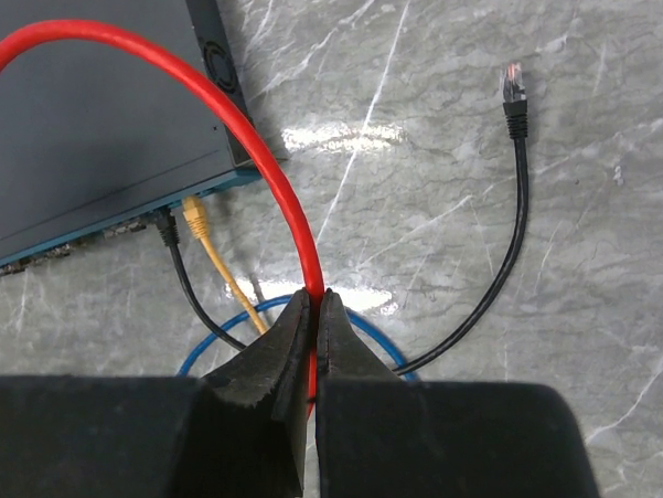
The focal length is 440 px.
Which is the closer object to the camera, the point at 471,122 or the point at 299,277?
the point at 471,122

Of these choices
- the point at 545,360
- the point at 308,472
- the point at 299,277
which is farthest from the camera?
the point at 299,277

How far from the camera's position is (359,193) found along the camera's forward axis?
1.007 ft

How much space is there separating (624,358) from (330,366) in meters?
0.259

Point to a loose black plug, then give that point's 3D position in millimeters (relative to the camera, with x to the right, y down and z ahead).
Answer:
(512, 88), at (104, -92, 248)

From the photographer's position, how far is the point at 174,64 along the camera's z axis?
0.127 metres

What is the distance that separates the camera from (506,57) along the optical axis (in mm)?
262

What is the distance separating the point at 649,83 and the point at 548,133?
56 millimetres

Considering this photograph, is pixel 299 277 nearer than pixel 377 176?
No

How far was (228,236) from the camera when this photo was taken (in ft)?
1.148

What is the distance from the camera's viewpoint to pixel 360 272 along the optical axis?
31.5 centimetres

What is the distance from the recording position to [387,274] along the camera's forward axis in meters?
0.308

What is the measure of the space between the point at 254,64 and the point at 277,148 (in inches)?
2.52

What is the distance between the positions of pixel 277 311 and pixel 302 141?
5.21 inches

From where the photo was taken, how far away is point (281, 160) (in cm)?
32.3

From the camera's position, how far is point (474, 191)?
28.0cm

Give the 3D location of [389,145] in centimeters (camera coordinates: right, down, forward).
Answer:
(4.0, -7.0, 29.5)

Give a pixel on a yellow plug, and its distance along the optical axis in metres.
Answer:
[195,213], 0.321 metres

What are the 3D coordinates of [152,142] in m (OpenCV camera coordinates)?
(-0.128, -0.076, 0.309)
